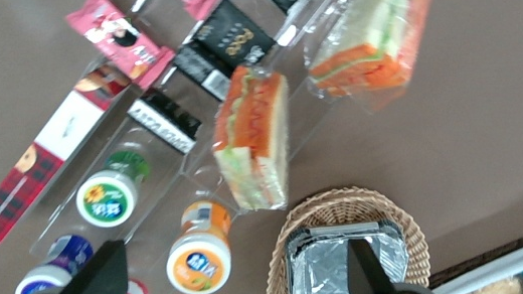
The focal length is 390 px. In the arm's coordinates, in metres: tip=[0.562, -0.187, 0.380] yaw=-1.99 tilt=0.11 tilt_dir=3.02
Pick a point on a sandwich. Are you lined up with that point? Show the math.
Sandwich: at (254, 139)
Going straight down, the gripper lands at: (246, 138)
Error right in the picture ≈ 0.007 m
Error up in the picture ≈ -0.001 m
Picture right, in the arm's axes = (cos(yaw), sin(yaw)) = (cos(-1.99), sin(-1.99)) = (-0.407, -0.913)
Picture up, in the arm's axes = (-sin(yaw), cos(yaw)) = (0.913, -0.407)
Move = error right × picture right + error up × picture up = 0.007 × (-0.407, -0.913) + (-0.001) × (0.913, -0.407) = (-0.004, -0.006) m
Target = tip + move = (0.562, -0.187) + (-0.004, -0.006) = (0.558, -0.193) m
Distance to move = √((-0.004)² + (-0.006)²) = 0.007 m
Lined up (within 0.02 m)? 0.007 < 0.02, so yes
